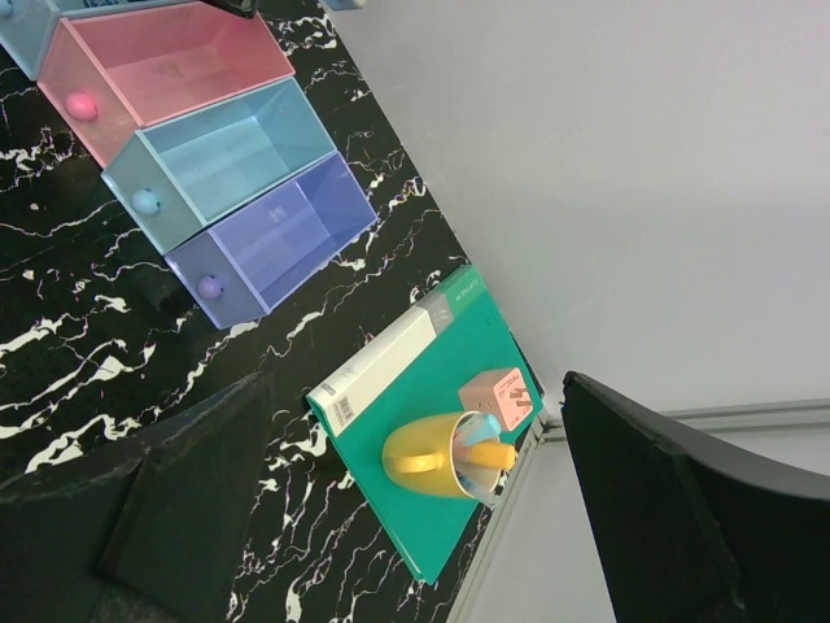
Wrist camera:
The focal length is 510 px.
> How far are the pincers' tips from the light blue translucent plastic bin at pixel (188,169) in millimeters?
Approximately 372 mm
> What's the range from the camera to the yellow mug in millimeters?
Approximately 437 mm
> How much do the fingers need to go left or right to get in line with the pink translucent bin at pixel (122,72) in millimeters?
237 mm left
